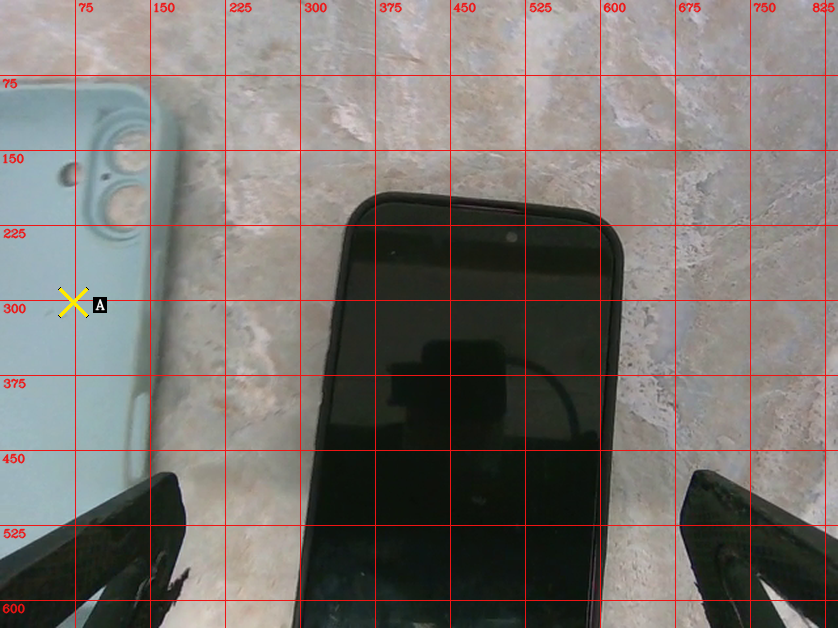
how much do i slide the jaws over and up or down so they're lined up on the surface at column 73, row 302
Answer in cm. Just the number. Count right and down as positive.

-10.4, -1.2

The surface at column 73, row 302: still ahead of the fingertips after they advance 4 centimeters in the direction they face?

Yes

